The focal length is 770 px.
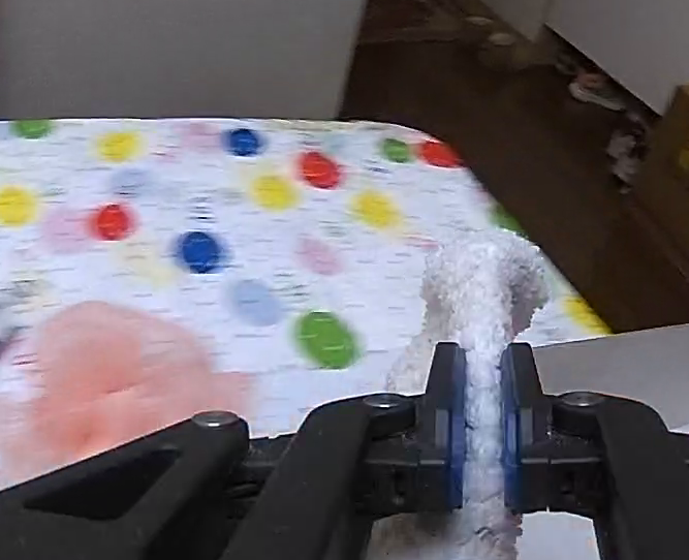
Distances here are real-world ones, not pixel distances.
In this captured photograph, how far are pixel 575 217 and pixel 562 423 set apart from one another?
2037 mm

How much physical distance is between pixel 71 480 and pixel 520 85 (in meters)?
2.699

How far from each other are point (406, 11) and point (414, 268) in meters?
2.469

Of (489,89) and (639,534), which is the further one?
(489,89)

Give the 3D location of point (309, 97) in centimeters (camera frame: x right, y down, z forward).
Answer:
(-7.5, -36.3, 153.4)

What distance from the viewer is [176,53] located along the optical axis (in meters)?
1.339

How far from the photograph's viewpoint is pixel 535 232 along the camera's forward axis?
194.9 cm

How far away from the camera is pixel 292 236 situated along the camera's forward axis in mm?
588

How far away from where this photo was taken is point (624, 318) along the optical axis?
174.6 centimetres

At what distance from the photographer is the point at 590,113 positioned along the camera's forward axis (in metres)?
2.529

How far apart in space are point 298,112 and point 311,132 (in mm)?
875

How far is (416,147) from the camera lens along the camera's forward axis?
2.350 ft

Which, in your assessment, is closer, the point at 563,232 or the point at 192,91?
the point at 192,91

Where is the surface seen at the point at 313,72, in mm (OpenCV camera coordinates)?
(-67, -405, 1494)

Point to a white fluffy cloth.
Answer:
(489,306)

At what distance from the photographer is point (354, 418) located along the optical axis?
0.340 feet

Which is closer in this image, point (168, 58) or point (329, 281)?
point (329, 281)

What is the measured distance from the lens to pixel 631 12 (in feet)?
7.336
